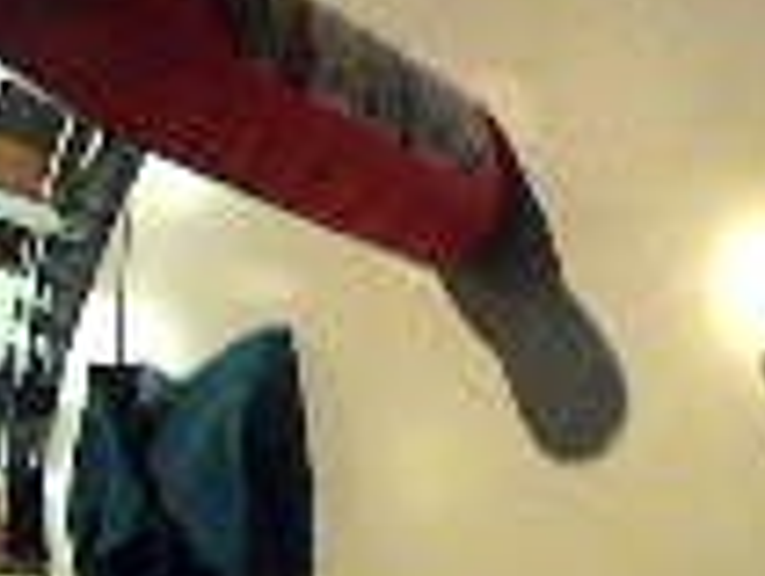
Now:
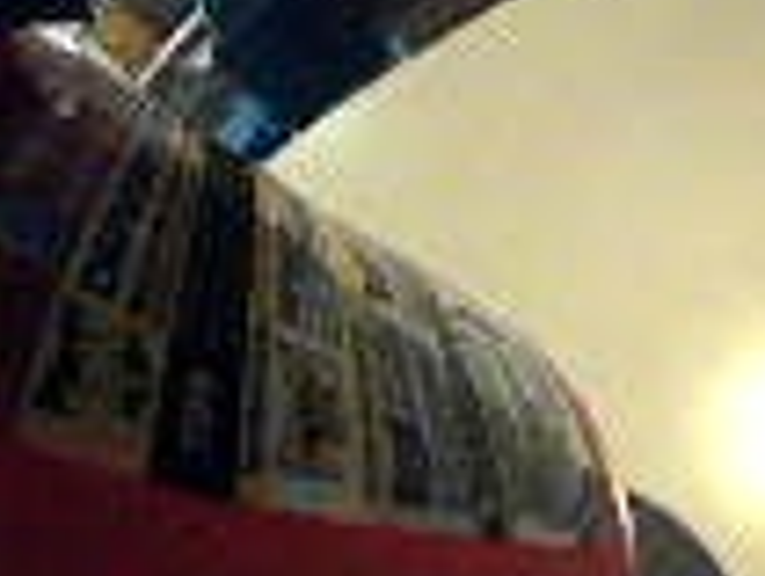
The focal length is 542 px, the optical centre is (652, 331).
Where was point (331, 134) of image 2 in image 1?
hidden
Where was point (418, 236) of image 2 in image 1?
hidden
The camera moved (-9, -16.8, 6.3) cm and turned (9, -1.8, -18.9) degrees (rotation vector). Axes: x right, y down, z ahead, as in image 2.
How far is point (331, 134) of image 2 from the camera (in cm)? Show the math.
In image 1: hidden, so can't triangulate
Depth by eye: about 53.3 cm
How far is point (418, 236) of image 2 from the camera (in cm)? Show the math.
In image 1: hidden, so can't triangulate
Depth by eye: about 35.9 cm
